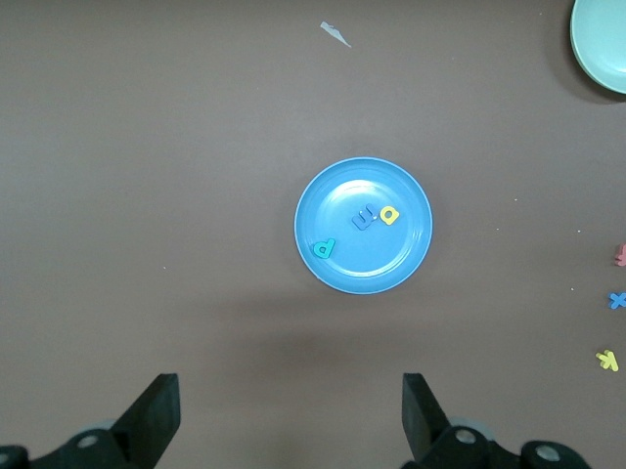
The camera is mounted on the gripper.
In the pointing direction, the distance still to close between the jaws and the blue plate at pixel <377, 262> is forty centimetres.
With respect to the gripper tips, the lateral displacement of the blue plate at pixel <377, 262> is ten centimetres right.
